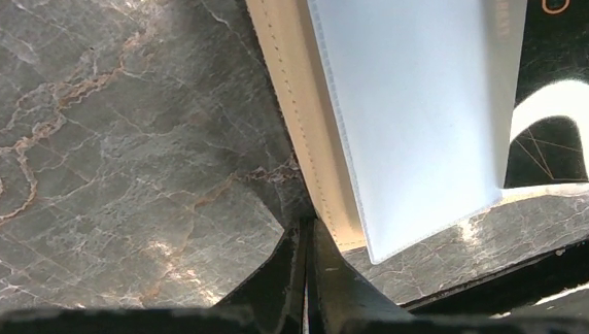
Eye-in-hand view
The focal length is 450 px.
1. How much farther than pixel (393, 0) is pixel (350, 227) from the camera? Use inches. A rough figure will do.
2
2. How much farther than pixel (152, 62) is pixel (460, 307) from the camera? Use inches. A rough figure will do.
4
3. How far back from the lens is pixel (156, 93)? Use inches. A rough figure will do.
5
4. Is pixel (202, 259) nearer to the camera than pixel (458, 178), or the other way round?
pixel (458, 178)
